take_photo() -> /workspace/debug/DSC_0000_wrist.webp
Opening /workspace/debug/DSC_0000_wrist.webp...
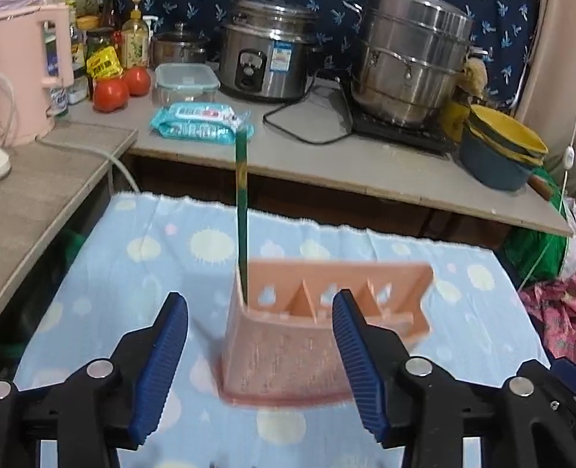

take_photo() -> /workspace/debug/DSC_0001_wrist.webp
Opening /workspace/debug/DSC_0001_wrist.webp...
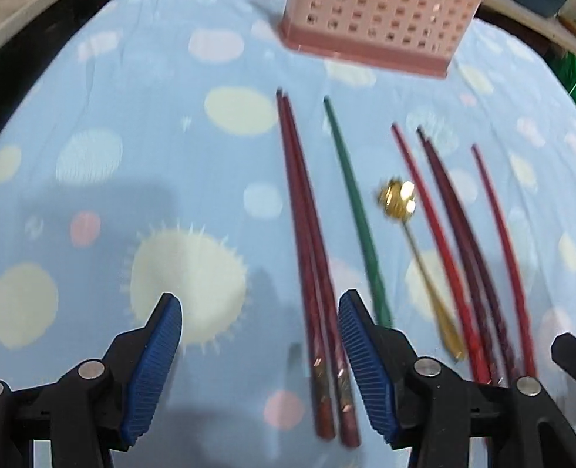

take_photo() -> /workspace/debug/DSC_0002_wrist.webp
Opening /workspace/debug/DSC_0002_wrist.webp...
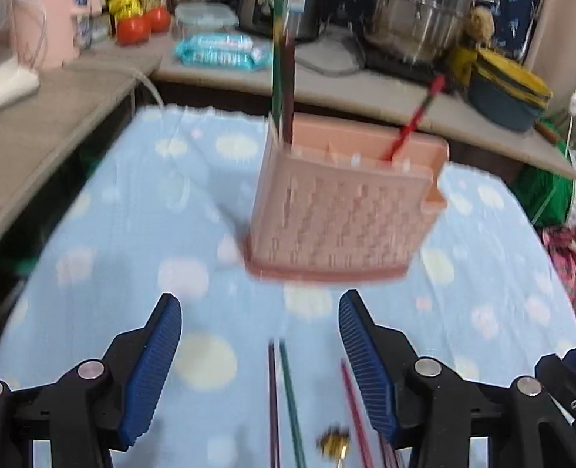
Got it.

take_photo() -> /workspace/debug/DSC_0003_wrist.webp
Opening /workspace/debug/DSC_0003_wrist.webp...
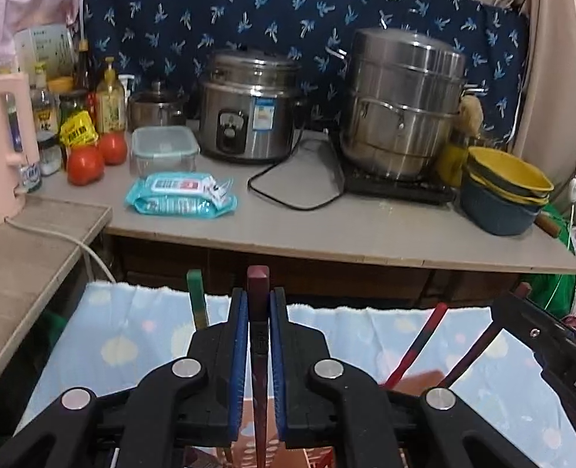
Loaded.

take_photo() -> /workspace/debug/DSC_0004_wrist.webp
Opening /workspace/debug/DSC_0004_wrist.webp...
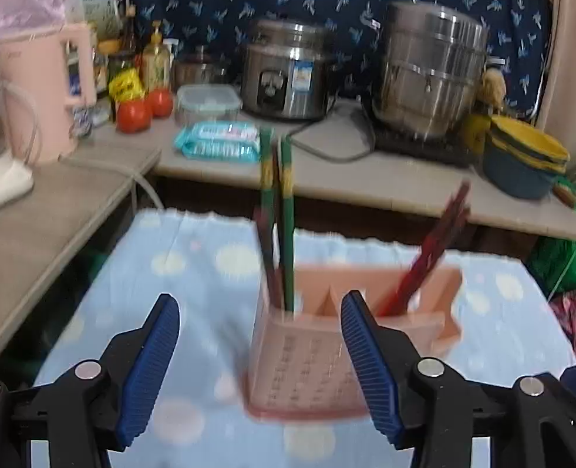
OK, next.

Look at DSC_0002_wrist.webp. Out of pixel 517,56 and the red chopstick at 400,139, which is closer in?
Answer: red chopstick at 400,139
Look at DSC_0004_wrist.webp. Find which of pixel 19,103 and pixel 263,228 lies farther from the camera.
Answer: pixel 19,103
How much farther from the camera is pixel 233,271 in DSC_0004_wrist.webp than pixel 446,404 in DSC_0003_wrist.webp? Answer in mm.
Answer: 401
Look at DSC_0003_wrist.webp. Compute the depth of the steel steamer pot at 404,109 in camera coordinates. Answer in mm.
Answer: 699
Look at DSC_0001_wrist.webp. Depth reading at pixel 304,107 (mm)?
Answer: 263
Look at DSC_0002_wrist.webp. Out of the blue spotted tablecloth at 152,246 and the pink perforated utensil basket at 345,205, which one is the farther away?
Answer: blue spotted tablecloth
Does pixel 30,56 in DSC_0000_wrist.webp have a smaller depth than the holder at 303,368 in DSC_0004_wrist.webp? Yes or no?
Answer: no
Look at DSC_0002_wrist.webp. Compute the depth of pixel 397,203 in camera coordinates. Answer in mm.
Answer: 310
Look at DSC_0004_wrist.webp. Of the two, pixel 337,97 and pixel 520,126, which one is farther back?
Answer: pixel 337,97
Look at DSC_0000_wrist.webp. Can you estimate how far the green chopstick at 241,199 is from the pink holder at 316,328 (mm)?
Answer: 106
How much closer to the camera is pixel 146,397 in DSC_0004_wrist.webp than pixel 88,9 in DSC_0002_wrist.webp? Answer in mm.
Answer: 413
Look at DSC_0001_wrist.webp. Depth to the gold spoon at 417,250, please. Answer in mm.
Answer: 218
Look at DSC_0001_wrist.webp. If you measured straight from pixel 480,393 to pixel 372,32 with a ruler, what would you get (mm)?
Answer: 313
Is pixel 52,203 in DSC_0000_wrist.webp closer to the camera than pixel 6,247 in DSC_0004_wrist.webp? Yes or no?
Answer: no
